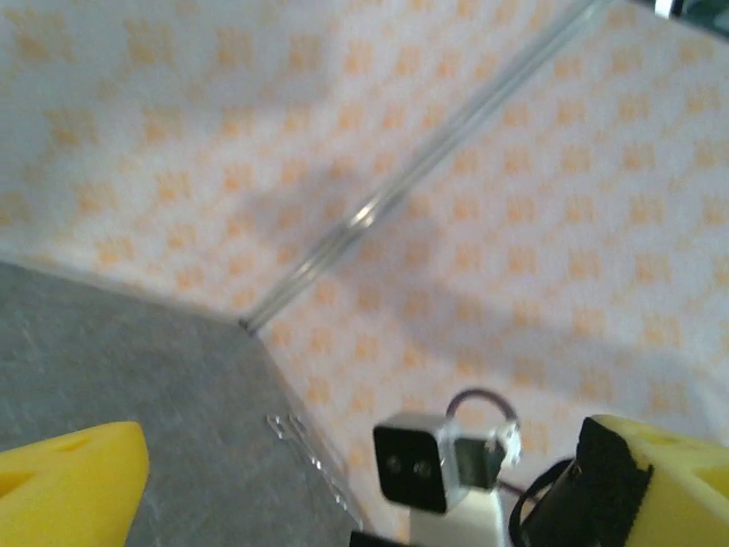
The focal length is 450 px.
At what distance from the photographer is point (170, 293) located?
73.3 cm

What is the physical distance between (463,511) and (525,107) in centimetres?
78.2

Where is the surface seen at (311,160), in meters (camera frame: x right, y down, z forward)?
(-0.076, -0.184, 0.721)

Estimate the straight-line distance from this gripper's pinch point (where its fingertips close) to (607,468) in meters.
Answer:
0.046

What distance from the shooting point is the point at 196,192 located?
2.078ft

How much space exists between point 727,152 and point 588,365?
38.5 cm

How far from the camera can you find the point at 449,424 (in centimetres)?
22.2

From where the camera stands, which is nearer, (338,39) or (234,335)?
(338,39)

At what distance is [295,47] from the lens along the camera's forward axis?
0.566m

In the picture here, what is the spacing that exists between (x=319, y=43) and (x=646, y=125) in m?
0.548

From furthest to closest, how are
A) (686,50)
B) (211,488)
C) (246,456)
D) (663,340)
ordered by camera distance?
(686,50), (663,340), (246,456), (211,488)

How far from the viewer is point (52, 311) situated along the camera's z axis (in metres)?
0.496

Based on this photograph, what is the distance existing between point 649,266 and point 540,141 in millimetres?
280

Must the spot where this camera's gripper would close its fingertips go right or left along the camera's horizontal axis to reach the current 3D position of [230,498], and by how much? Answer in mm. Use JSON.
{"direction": "left", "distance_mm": 147}

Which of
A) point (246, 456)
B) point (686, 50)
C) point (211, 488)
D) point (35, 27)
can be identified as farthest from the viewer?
point (686, 50)

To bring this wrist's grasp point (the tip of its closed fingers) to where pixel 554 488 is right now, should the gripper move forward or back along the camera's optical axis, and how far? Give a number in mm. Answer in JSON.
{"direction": "forward", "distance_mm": 163}

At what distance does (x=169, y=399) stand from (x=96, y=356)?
0.098 meters

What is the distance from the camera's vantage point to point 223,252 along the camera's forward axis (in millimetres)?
752

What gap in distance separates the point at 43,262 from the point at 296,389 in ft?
1.559

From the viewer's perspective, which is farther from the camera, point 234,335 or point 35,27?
point 234,335

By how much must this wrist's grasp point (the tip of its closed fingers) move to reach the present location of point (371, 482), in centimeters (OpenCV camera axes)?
(2.1, 31.8, 66.3)

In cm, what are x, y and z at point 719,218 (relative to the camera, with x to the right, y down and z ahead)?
(53.1, -8.3, 65.4)

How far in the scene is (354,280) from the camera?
2.866 feet

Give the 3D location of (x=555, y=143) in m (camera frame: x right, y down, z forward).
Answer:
(0.345, -0.231, 0.784)

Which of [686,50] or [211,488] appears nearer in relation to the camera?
[211,488]

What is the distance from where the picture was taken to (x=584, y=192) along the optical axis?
74.3cm

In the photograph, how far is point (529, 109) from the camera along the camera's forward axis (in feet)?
2.685
